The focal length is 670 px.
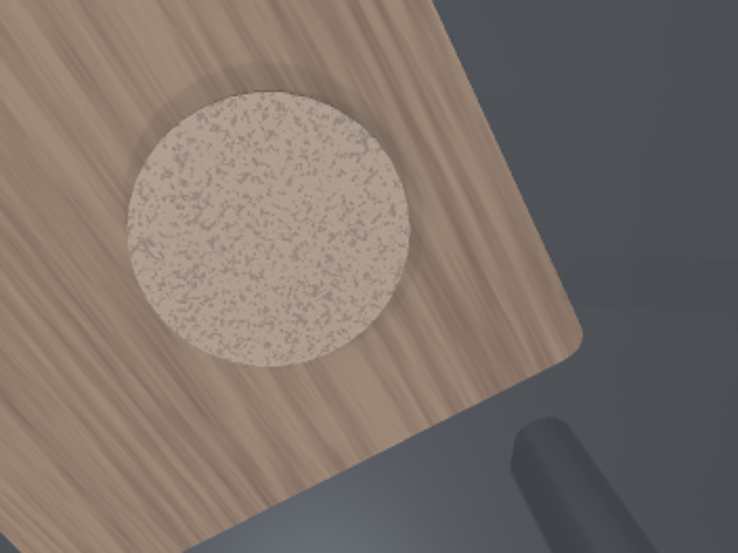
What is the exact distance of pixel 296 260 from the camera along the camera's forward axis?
0.757ft

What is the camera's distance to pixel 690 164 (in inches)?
9.63

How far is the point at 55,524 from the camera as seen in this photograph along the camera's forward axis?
258 millimetres

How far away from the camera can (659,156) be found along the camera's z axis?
242 millimetres

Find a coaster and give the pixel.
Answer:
(269, 229)

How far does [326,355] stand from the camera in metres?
0.249

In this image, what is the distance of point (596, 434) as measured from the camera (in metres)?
0.278

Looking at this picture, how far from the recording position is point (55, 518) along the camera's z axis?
0.843 feet

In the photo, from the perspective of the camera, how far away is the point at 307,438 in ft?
0.854
